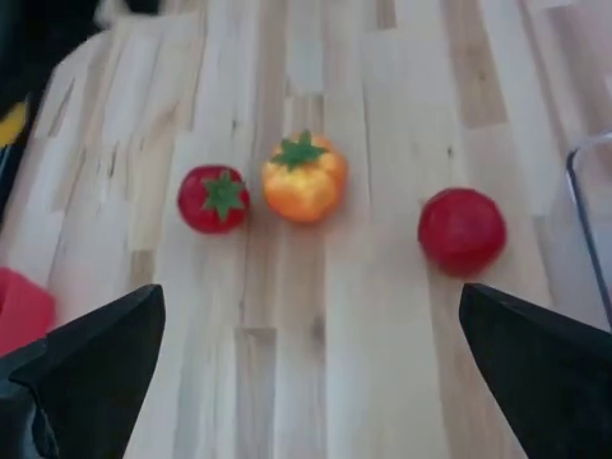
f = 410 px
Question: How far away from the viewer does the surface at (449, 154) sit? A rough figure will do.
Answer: Relative to the camera, the surface at (449, 154) sits at a depth of 40 cm.

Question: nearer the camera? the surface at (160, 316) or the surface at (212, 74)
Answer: The surface at (160, 316) and the surface at (212, 74) differ in depth, and the closer of them is the surface at (160, 316).

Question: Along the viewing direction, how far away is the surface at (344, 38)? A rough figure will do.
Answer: The distance from the camera to the surface at (344, 38) comes out to 49 cm.

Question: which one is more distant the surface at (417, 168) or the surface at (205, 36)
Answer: Of the pair the surface at (417, 168) and the surface at (205, 36), the one farther out is the surface at (205, 36).

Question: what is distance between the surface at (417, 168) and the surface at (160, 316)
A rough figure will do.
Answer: distance from the surface at (417, 168) to the surface at (160, 316) is roughly 34 cm

